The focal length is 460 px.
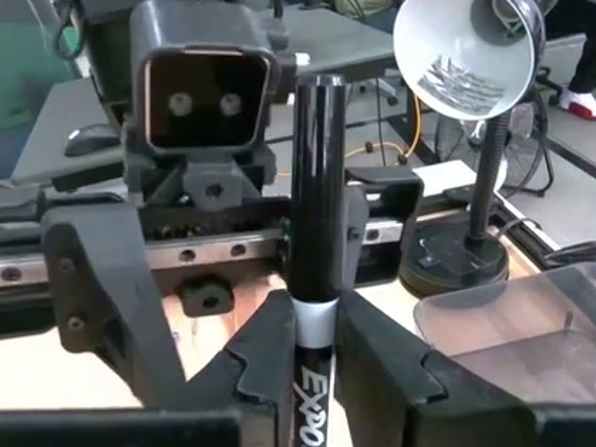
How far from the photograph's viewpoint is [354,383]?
0.084 metres

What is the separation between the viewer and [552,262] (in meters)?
0.527

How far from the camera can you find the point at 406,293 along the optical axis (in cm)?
54.6

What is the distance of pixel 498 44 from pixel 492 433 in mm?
452

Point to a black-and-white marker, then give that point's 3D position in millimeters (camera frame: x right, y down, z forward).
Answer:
[310, 328], at (3, 22, 97)

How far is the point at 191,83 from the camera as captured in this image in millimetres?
154

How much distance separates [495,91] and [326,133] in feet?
1.251

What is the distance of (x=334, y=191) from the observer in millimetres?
93

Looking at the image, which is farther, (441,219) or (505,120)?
(441,219)

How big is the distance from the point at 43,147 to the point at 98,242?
2.955 ft

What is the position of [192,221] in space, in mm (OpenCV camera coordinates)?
(-41, -1, 176)

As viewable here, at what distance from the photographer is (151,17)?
0.151 metres

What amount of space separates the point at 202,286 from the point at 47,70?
97.30 inches

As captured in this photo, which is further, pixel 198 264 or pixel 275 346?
pixel 198 264

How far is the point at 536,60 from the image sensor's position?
0.361m

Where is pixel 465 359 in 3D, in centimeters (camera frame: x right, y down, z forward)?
(16.5, 13.4, 46.0)

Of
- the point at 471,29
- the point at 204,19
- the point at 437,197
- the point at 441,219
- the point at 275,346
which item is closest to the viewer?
the point at 275,346

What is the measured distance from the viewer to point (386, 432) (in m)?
0.069
